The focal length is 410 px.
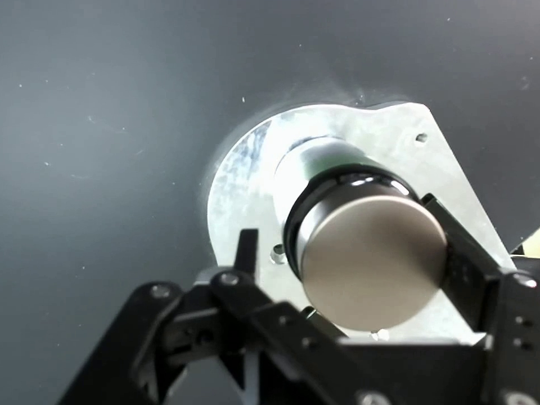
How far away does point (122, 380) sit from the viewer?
0.081m

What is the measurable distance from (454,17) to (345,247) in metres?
0.189

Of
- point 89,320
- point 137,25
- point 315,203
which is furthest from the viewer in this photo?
point 89,320

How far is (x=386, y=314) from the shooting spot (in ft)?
0.507

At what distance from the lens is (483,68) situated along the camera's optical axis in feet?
0.866

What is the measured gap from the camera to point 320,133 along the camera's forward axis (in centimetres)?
24.6

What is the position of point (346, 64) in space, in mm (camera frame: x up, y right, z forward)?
(86, 48, 257)

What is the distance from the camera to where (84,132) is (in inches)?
10.24

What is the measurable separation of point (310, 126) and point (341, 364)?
0.602ft

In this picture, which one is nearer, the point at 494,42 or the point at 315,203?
the point at 315,203

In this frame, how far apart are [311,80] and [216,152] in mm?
76

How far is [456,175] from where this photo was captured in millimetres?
259

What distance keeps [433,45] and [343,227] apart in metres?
0.172

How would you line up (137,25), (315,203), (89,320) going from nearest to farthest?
(315,203) → (137,25) → (89,320)

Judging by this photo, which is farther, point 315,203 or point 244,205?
point 244,205

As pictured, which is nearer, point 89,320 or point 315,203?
point 315,203

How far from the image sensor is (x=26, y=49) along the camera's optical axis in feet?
0.799

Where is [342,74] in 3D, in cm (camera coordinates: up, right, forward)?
(8.0, 4.6, 25.8)

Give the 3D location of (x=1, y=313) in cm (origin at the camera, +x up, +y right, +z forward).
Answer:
(-8.0, -19.3, 29.9)

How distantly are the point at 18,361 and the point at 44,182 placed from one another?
146 millimetres

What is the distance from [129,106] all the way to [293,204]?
0.468 feet

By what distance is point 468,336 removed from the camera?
303 mm

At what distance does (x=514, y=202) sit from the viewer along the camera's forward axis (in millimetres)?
296
